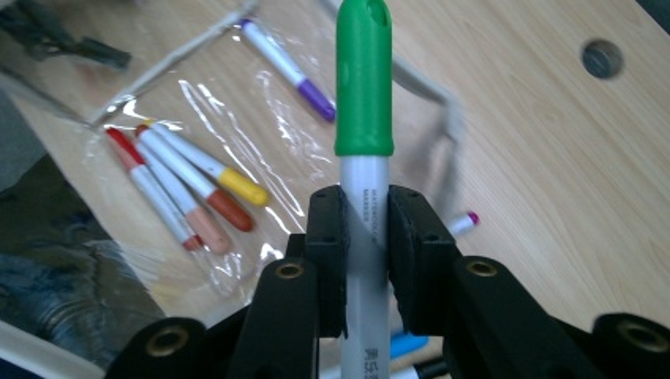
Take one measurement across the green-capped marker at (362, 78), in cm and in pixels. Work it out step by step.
True size ≈ 1.7 cm
Edges: (337, 78), (391, 78)
Apparent size = 391 - 337 = 54 px
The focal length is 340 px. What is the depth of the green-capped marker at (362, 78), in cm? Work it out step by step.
Distance from the camera = focal length × true size / apparent size = 340 × 1.7 / 54 = 10.7 cm
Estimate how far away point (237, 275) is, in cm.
30.9
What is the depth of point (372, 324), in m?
0.097
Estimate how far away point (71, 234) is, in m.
0.376
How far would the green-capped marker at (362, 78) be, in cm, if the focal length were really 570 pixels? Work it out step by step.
Distance from the camera = focal length × true size / apparent size = 570 × 1.7 / 54 = 17.9 cm
